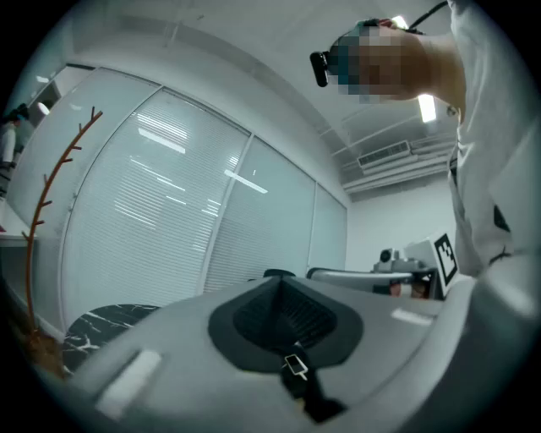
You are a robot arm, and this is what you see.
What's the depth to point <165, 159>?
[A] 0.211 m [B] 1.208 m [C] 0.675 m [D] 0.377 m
[C]
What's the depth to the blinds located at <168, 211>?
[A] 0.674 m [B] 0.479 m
[A]
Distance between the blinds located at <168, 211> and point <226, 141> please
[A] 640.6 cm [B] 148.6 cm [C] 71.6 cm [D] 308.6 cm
[C]
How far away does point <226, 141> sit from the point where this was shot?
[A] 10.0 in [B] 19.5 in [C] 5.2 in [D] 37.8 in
[D]
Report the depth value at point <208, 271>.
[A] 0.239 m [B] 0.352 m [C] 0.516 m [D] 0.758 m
[D]
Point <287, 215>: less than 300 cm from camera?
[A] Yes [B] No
[A]
